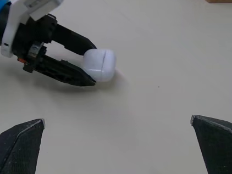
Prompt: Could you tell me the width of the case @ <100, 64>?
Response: 4.4 centimetres

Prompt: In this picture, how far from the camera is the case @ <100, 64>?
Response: 27.2 centimetres

